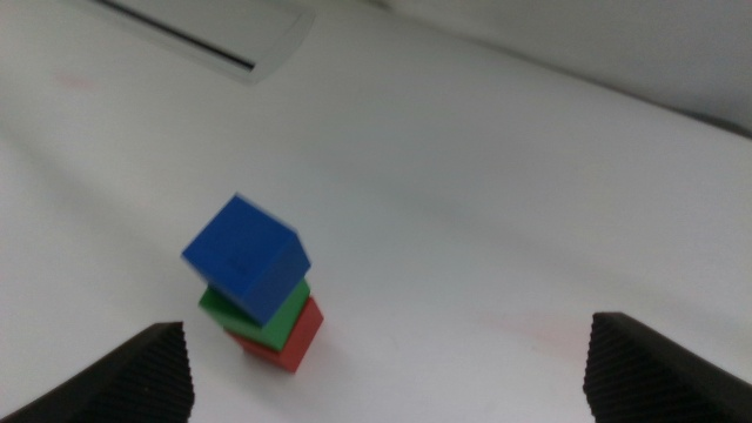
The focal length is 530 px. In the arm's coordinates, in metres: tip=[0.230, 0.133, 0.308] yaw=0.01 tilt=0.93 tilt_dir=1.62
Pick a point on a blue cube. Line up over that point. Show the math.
Blue cube: pixel (244, 257)
Where the gripper would land: below the image
Gap right in the image: about -0.089 m
Gap up in the image: about 0.106 m
Image right, in the arm's axes = (cos(yaw), sin(yaw)) = (cos(0.01), sin(0.01)) = (1.000, 0.010)
Image up, in the arm's axes = (-sin(yaw), cos(yaw)) = (-0.010, 1.000)
Move = gap right * image right + gap up * image up = -0.089 * (1.000, 0.010) + 0.106 * (-0.010, 1.000) = (-0.090, 0.105) m
Goal = tip + move = (0.230, 0.133) + (-0.090, 0.105) = (0.140, 0.238) m
Length of the move = sqrt((-0.090)^2 + 0.105^2) = 0.138 m
Lined up to begin with (within 0.02 m)? 0.138 >= 0.02, so no
